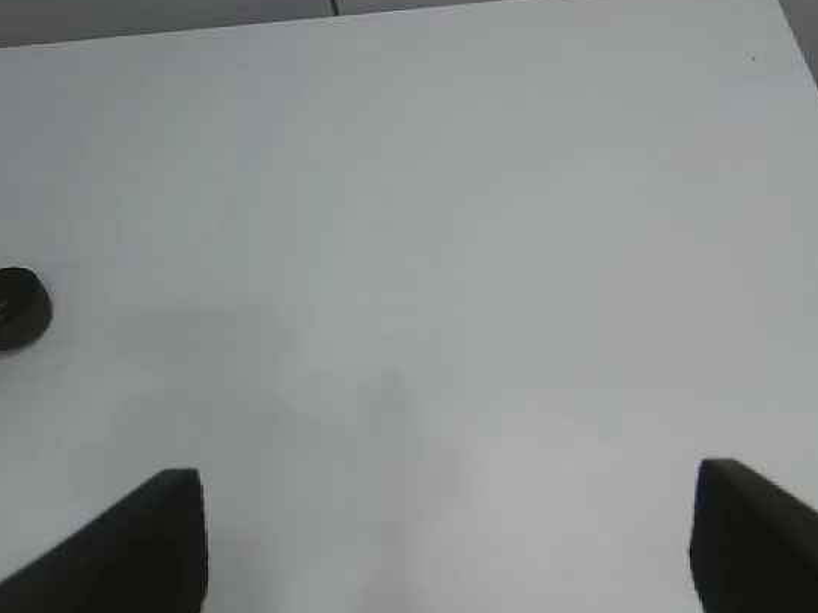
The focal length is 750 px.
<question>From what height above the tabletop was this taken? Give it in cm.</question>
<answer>34.9</answer>
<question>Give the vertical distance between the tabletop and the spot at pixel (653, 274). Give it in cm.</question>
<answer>0.0</answer>
